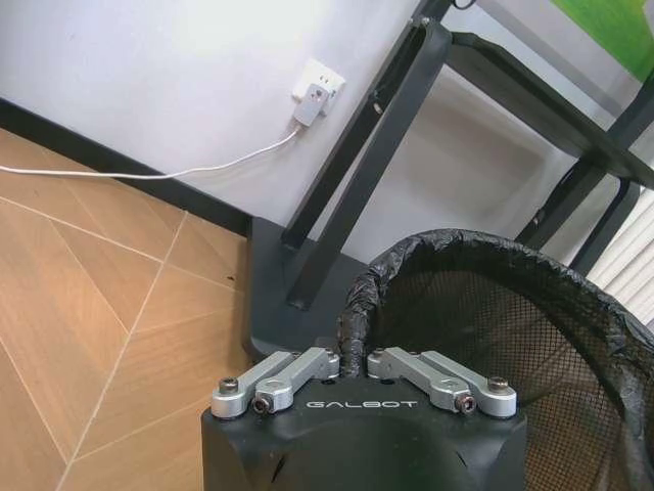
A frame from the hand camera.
Query: What distance separates the spot at pixel x=153, y=352 from the camera?
Result: The spot at pixel x=153, y=352 has a depth from the camera of 57.3 centimetres.
Query: For the log: distance between the spot at pixel x=321, y=50 and the wall socket seen at x=318, y=81?
Result: The actual distance between the spot at pixel x=321, y=50 and the wall socket seen at x=318, y=81 is close to 5.9 centimetres.
Query: For this image, is the camera closer to the spot at pixel x=321, y=50 or not, when compared with the spot at pixel x=127, y=294? (Y/N)
Result: N
